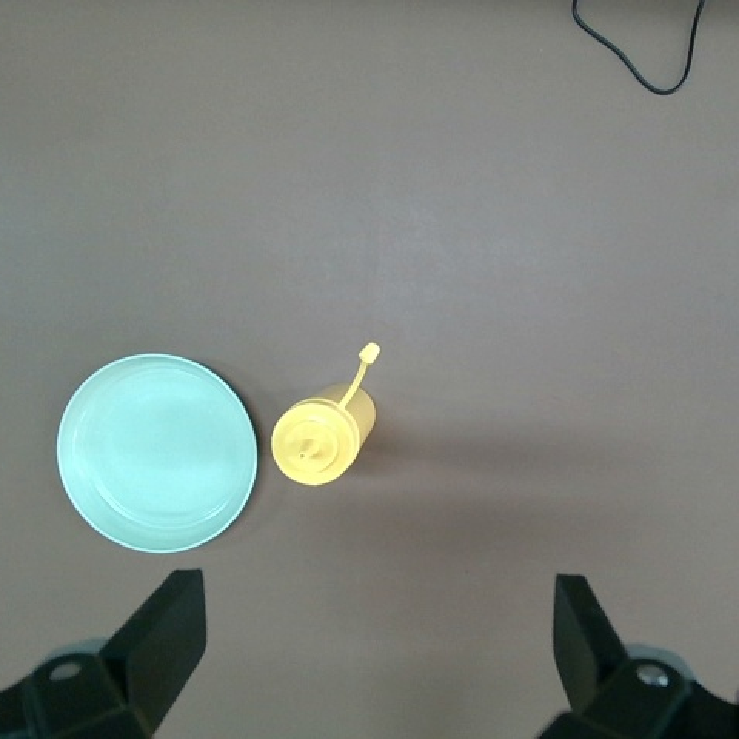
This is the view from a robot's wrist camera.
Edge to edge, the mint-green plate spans 195 mm.
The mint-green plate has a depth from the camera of 598 mm.
